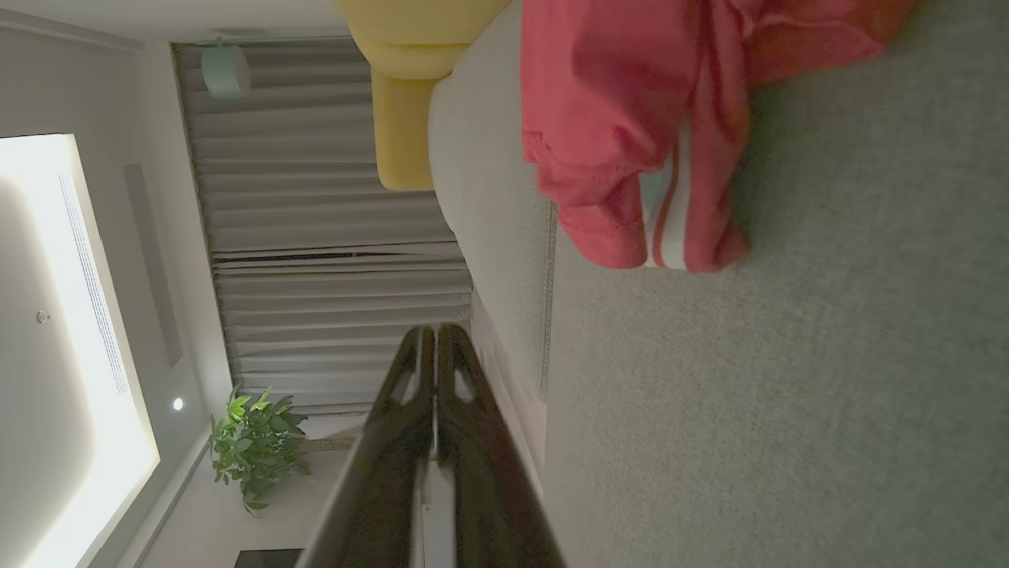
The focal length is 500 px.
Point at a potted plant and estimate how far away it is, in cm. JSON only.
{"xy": [257, 434], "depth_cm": 343.6}
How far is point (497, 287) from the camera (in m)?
0.75
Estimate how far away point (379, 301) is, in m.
4.00
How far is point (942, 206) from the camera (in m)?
0.10
